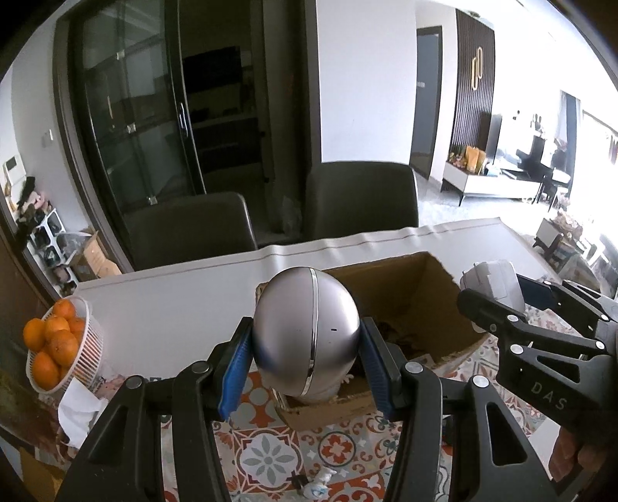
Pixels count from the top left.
What distance is the spot at pixel (214,185) from the camera at, in m? No need to be exact. Answer in JSON.
Answer: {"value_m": 2.59}
How much extra depth does the spot at pixel (196,298) have over the spot at pixel (311,446), in m? No need to be exact. Answer in JSON.
Answer: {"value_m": 0.20}
Guess how far the spot at pixel (482,273) is from the lens. [m] No need to be exact. Answer in JSON.
Answer: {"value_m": 0.12}
